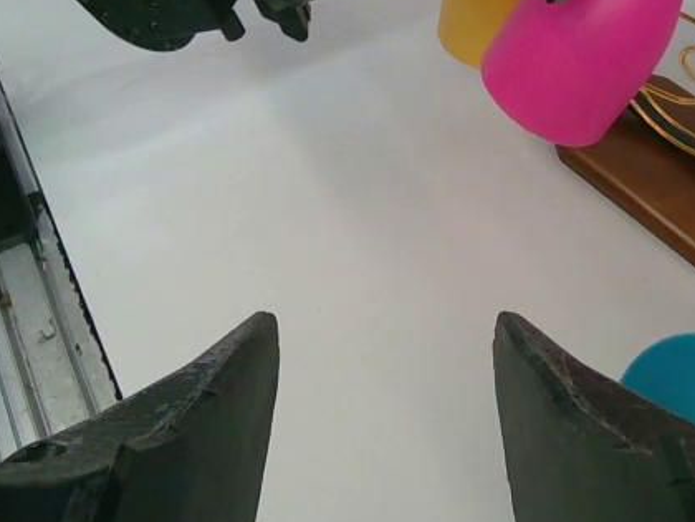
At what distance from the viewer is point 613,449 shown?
73 mm

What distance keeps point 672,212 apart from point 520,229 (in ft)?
0.366

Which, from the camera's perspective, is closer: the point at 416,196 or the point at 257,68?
the point at 416,196

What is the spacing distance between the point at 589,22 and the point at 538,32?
0.97 inches

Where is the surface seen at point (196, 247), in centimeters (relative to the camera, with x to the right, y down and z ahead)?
(-10.7, -1.0, 46.8)

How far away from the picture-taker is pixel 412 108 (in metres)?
0.535

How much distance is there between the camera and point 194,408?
3.60 inches

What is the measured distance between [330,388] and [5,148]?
32.1 centimetres

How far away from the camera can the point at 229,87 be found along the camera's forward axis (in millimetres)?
552

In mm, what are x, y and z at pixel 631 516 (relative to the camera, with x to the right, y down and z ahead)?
(29, 26, 65)

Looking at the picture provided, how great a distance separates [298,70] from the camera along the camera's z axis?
0.562 metres

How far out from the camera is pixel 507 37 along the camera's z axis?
31.9 centimetres

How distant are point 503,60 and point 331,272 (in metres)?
0.193

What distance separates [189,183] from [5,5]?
0.292 meters

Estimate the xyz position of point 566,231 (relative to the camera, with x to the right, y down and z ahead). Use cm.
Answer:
(16.2, -2.2, 46.6)

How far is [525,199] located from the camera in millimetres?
483

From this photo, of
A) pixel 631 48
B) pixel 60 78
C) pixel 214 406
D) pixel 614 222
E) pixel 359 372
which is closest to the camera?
pixel 214 406

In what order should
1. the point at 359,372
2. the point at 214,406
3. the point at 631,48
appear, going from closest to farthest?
the point at 214,406
the point at 631,48
the point at 359,372

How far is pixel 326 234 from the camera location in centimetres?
47.1

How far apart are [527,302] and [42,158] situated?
0.383 m

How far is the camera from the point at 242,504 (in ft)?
0.367

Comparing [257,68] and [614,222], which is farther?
[257,68]

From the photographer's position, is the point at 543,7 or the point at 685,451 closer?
the point at 685,451
